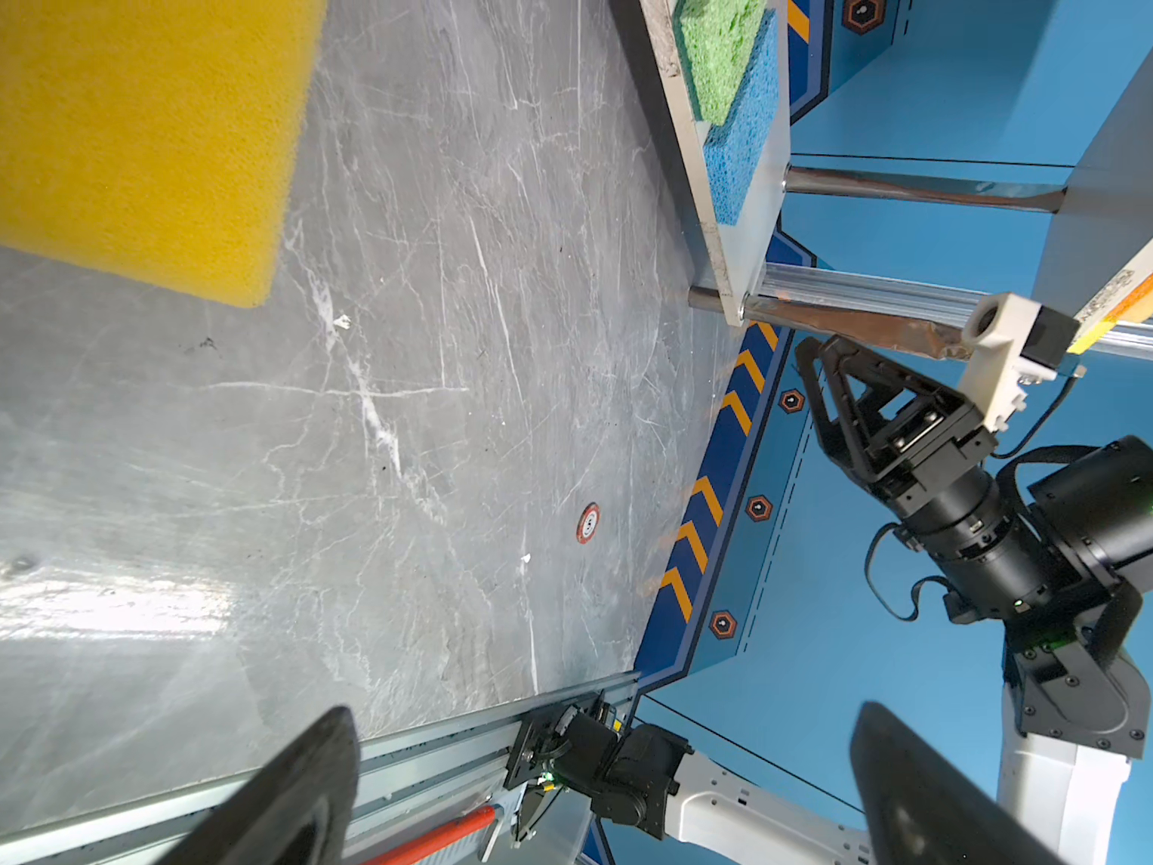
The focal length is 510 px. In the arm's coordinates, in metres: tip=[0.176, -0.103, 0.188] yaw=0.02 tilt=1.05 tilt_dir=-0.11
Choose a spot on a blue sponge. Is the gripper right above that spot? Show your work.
Blue sponge: pixel (738, 140)
Going straight down, the gripper lands at: (123, 447)
Offset right in the picture: about 0.381 m
Offset up in the picture: about 0.064 m
Picture right, in the arm's axes = (cos(yaw), sin(yaw)) = (cos(0.02), sin(0.02)) = (1.000, 0.020)
Picture up, in the arm's axes = (-sin(yaw), cos(yaw)) = (-0.020, 1.000)
Move = offset right * picture right + offset up * picture up = 0.381 * (1.000, 0.020) + 0.064 * (-0.020, 1.000) = (0.380, 0.072) m
Goal = tip + move = (0.176, -0.103) + (0.380, 0.072) = (0.556, -0.031) m
Distance to move = sqrt(0.380^2 + 0.072^2) = 0.387 m
Lined up (within 0.02 m)? 0.387 >= 0.02, so no
